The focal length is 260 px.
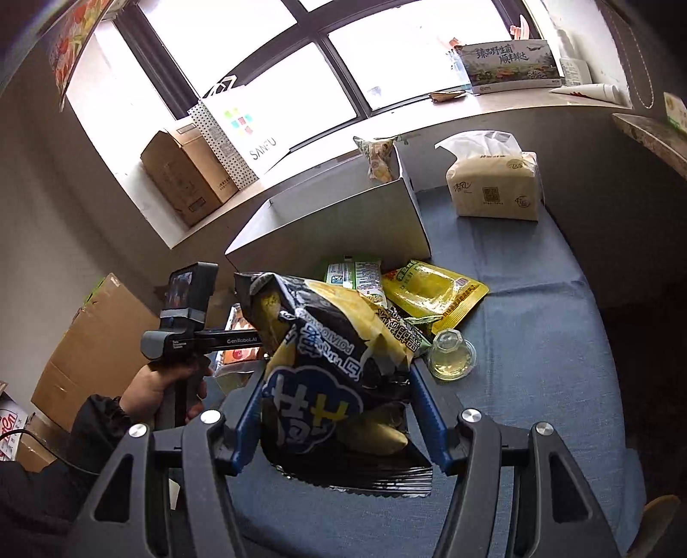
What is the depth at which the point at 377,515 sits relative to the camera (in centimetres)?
15.6

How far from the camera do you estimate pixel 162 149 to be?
679 mm

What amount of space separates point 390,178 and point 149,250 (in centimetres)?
106.5

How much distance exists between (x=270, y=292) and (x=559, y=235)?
0.355 meters

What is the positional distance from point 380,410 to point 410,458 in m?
0.022

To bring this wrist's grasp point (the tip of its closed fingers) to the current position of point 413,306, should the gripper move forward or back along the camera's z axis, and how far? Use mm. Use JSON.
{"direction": "forward", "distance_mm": 141}

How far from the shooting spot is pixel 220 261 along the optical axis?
0.840 m

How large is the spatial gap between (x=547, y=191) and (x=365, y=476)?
0.569 metres

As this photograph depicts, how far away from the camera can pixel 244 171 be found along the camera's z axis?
842mm

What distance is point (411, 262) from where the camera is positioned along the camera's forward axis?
0.999ft

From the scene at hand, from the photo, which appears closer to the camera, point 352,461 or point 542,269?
point 352,461

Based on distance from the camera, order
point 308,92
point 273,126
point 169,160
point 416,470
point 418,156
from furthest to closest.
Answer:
point 273,126, point 308,92, point 169,160, point 418,156, point 416,470

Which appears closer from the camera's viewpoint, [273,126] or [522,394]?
[522,394]

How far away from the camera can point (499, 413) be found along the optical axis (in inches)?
6.72

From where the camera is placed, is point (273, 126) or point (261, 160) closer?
point (261, 160)

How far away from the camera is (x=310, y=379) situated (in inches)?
3.08

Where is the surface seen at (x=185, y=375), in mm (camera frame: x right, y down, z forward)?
(-162, 83, 236)

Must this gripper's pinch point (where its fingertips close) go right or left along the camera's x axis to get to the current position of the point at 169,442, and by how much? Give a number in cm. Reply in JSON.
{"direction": "left", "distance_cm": 5.0}

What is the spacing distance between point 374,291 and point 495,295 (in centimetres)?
13.3

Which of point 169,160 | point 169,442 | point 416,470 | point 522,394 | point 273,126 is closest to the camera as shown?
point 169,442

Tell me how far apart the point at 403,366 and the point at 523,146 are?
497 mm

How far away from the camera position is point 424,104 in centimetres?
61.2

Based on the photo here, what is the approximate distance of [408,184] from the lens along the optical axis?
0.339 metres

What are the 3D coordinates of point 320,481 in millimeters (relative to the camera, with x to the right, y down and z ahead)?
(-7, 66, 77)

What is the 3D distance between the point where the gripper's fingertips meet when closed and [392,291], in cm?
18.2

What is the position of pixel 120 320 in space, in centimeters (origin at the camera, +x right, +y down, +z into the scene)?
(-78.1, 8.3, 70.3)

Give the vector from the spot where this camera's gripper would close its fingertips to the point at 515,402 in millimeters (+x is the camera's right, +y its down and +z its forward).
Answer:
(144, 50, 38)
